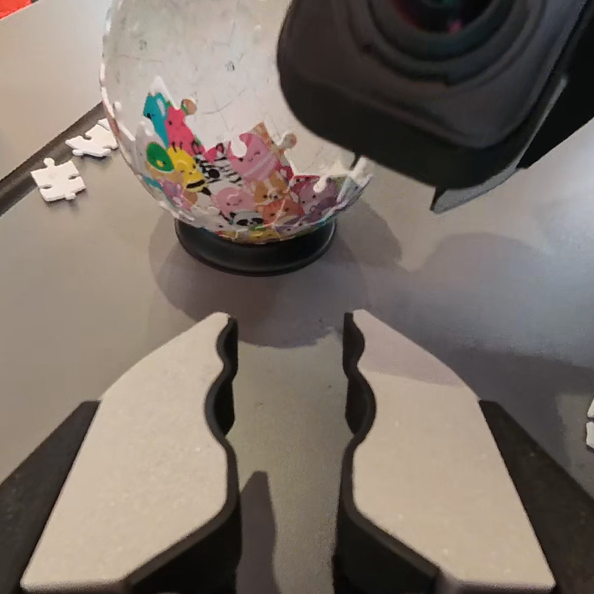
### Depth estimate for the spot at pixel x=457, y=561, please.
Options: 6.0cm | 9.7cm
6.0cm

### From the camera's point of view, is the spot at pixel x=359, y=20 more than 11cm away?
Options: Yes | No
No

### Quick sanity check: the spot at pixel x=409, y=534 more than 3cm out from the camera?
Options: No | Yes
Yes

